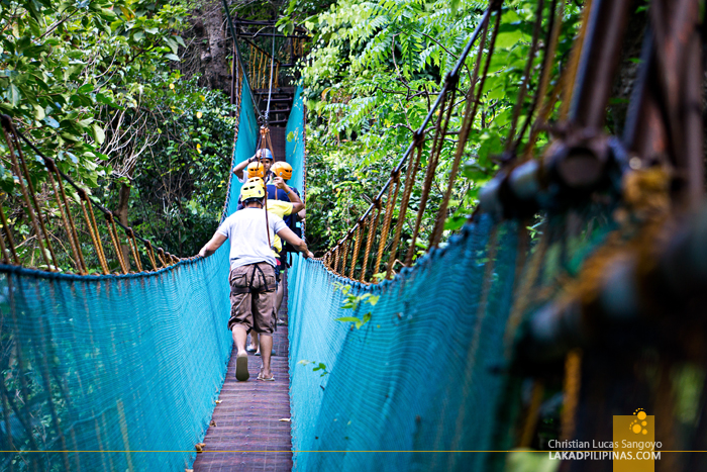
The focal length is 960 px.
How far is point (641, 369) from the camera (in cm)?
354.5
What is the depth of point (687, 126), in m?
3.50
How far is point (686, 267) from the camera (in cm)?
336.1
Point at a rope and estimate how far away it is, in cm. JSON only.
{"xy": [465, 128], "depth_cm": 463.2}
